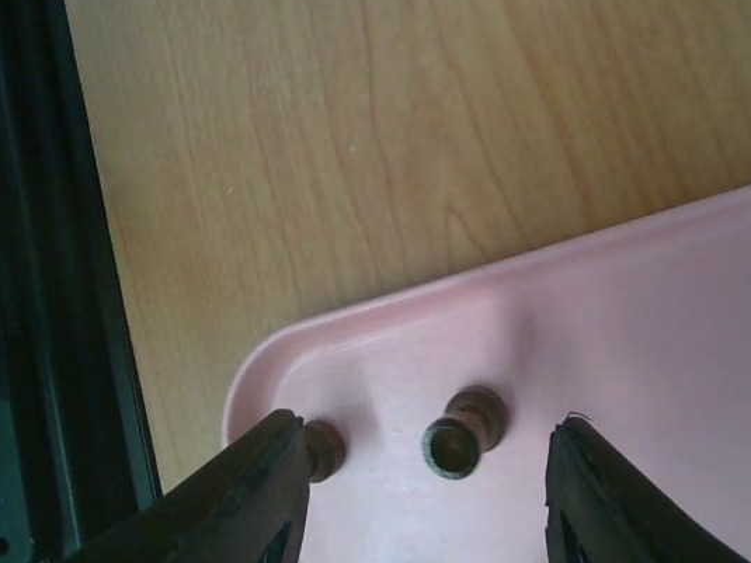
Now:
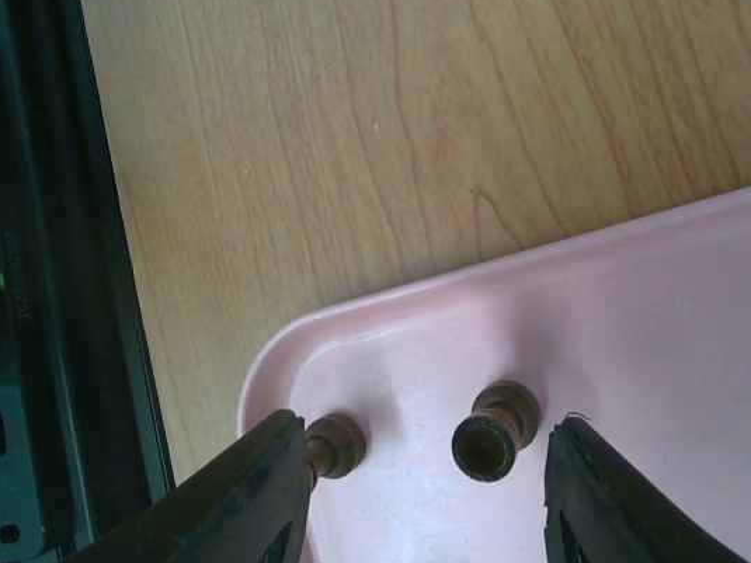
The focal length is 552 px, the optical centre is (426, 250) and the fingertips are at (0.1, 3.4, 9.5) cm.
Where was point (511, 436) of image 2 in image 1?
[477, 437]
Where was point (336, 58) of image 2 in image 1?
[314, 84]
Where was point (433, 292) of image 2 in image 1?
[407, 303]
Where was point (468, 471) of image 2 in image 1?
[439, 471]
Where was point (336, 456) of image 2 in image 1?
[316, 461]
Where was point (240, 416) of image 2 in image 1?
[225, 424]
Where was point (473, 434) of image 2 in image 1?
[443, 436]
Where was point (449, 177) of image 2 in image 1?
[422, 195]
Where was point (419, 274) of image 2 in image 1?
[394, 286]
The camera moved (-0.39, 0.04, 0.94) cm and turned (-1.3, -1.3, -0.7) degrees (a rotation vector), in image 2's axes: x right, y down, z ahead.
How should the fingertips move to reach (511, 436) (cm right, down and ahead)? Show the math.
Match in image 1: (477, 437)
Lens distortion: small
With the camera's turn undone = (477, 437) rotated by (1.3, 1.3, 0.7) degrees = (487, 424)
Shift in x = 487 - 511 = -24 px
Pixels from centre = 487 - 426 = 61 px
Depth = (focal length · move right - pixels from centre · move ahead) / shift = (552 · (-0.39) - 61 · 0.94) / (-24) = (-215.28 - 57.34) / (-24) = -272.62 / (-24) = 11.4 cm
Right of the camera = (x - centre x) · depth / focal length = (511 - 426) · 11.4 / 552 = 1.8 cm
Down from the camera = (y - centre y) · depth / focal length = (436 - 250) · 11.4 / 552 = 3.8 cm
From the fingertips = (right, down, depth) - fingertips = (1.8, 3.8, 11.4) - (0.1, 3.4, 9.5) = (1.7, 0.4, 1.9) cm
If I closed now, would that point be between the fingertips? maybe
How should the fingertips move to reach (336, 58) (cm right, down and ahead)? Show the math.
Match in image 1: (314, 84)
Lens distortion: small
With the camera's turn undone = (314, 84) rotated by (1.3, 1.3, 0.7) degrees = (328, 70)
Shift in y = 70 - 58 = 12 px
Pixels from centre = 70 - 250 = -180 px
Depth = (focal length · move down - pixels from centre · move ahead) / shift = (552 · 0.04 - (-180) · 0.94) / 12 = (22.08 - (-169.2)) / 12 = 191.28 / 12 = 15.9 cm
Right of the camera = (x - centre x) · depth / focal length = (336 - 426) · 15.9 / 552 = -2.6 cm
Down from the camera = (y - centre y) · depth / focal length = (58 - 250) · 15.9 / 552 = -5.5 cm
From the fingertips = (right, down, depth) - fingertips = (-2.6, -5.5, 15.9) - (0.1, 3.4, 9.5) = (-2.7, -8.9, 6.4) cm
If I closed now, would that point be between the fingertips? no
